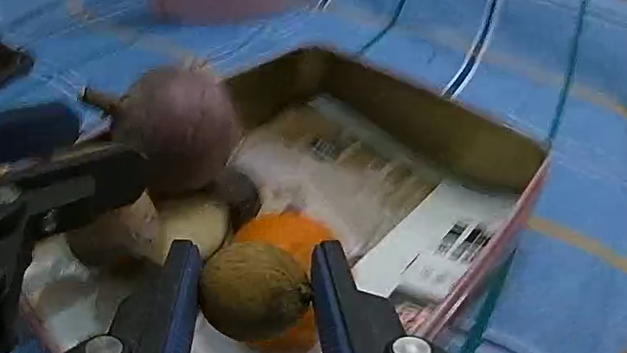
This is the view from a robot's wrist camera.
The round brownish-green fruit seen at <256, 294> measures 26 mm across.
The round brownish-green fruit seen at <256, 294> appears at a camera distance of 111 mm.
